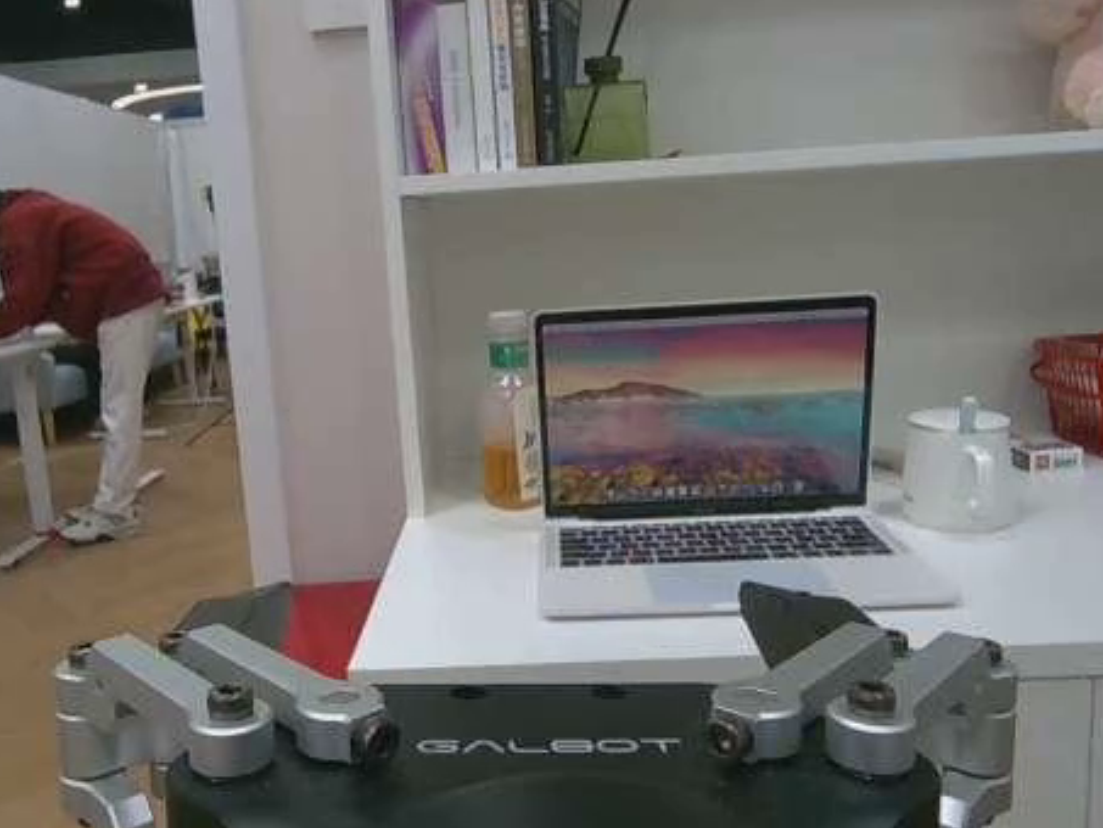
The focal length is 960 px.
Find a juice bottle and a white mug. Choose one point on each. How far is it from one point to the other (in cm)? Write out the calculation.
Juice bottle: at (510, 429), depth: about 97.7 cm
White mug: at (960, 488), depth: about 82.9 cm
Offset in the image plane: about 38.8 cm
Depth offset = 97.7 - 82.9 = 14.8 cm
Straight-line distance = sqrt(offset in the image plane^2 + depth offset^2) = sqrt(38.8^2 + 14.8^2) = 41.5 cm
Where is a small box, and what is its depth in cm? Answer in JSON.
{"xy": [1036, 454], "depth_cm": 100.0}
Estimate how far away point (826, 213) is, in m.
1.141
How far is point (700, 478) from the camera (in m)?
0.890
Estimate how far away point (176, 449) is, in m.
4.804
